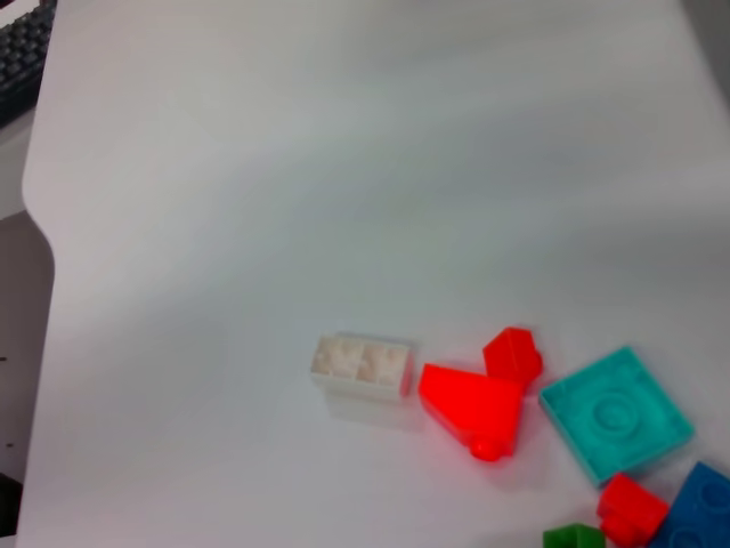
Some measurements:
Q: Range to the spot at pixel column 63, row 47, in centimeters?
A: 37.5
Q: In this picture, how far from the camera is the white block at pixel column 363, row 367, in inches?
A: 8.8
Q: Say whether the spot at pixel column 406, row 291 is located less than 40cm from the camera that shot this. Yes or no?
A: yes
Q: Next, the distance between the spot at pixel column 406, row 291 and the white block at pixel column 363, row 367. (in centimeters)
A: 3.7
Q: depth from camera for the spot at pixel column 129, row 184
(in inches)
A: 12.1
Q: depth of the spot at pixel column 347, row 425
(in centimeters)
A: 22.4
